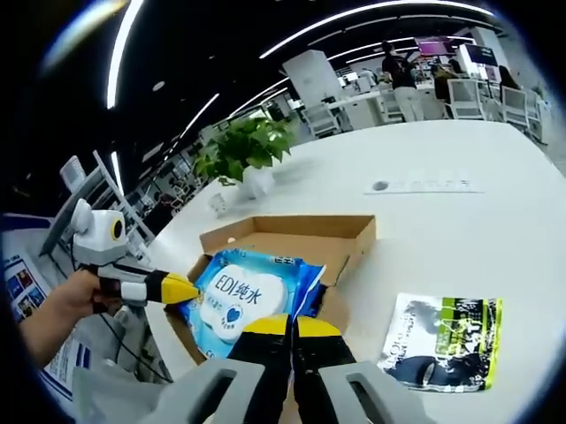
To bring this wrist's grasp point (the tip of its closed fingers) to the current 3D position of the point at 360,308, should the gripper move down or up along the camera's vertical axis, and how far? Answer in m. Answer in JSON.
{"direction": "down", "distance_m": 0.055}

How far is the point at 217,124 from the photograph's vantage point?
529.1cm

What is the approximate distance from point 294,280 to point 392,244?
209mm

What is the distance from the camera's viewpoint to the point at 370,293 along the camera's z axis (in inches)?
9.16

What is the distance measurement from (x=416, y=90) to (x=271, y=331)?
2871mm

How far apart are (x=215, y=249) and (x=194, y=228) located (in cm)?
57.5

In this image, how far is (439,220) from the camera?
25.2cm

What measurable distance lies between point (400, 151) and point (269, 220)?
461mm

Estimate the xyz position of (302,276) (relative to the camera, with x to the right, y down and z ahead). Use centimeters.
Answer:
(0.8, 3.6, 13.3)

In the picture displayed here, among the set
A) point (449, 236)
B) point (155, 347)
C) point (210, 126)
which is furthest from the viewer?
point (210, 126)

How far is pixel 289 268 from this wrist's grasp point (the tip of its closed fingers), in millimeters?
35

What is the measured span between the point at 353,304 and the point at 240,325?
0.165 m

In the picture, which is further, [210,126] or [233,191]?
[210,126]

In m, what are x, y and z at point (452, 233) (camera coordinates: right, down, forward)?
(0.259, 0.010, 0.219)

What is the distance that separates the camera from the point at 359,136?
0.757 metres

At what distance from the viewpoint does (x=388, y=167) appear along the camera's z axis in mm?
450

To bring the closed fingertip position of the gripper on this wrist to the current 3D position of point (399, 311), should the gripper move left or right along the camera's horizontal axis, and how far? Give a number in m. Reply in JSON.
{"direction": "right", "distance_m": 0.123}

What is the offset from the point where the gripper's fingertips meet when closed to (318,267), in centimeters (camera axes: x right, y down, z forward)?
(0.9, -2.6, 0.5)

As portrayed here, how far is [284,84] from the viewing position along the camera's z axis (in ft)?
14.723

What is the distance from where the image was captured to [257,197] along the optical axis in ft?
2.314

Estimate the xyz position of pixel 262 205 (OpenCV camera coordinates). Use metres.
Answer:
(-0.100, -0.075, 0.634)

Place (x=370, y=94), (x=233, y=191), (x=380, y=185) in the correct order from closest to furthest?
(x=380, y=185), (x=233, y=191), (x=370, y=94)

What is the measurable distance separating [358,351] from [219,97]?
245.23 inches

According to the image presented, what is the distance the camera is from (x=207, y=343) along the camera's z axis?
134mm

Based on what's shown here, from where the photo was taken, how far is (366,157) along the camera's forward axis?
553 millimetres

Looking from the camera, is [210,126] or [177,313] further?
[210,126]

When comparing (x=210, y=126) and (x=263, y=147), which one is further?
(x=210, y=126)
